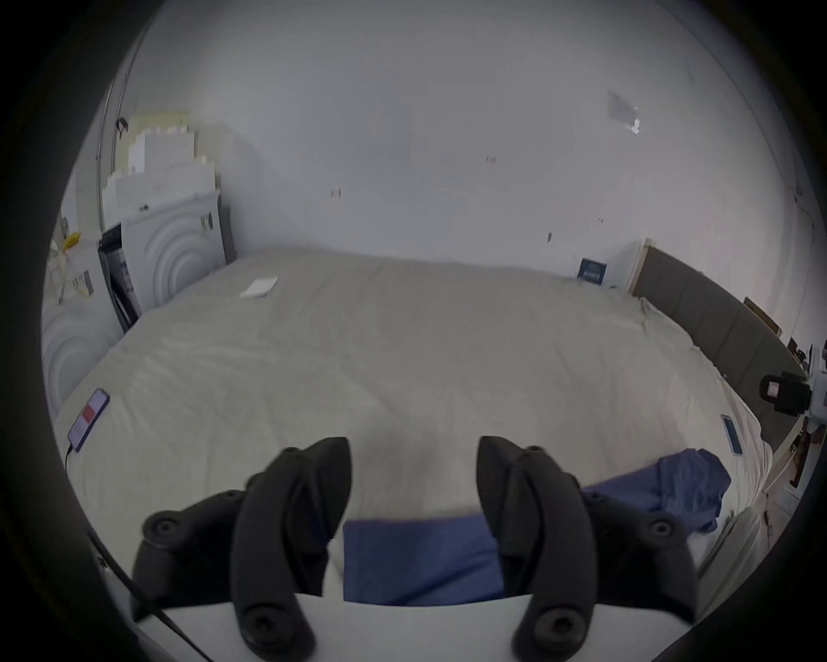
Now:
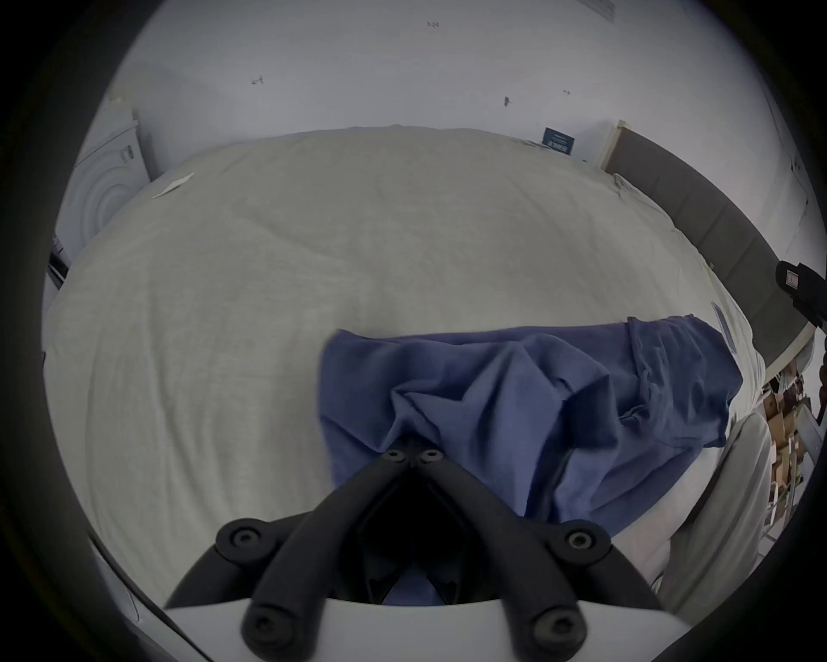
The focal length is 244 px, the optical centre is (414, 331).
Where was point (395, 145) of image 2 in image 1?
[461, 301]
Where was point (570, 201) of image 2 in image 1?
[600, 359]
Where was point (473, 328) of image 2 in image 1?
hidden
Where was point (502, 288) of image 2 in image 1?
hidden
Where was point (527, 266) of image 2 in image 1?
[562, 446]
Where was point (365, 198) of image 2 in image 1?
[452, 382]
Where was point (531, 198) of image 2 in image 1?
[570, 368]
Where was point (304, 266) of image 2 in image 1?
[420, 448]
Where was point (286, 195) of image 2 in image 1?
[387, 364]
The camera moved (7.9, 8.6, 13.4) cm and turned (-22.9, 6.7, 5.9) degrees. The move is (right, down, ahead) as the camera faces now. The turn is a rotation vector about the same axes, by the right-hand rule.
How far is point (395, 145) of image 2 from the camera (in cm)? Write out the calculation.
Match in image 1: (461, 301)
Lens distortion: too large to triangulate
Depth by eye ~ 46.8 cm
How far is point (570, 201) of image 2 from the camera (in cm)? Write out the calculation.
Match in image 1: (600, 359)
Lens distortion: too large to triangulate
Depth by eye ~ 38.7 cm
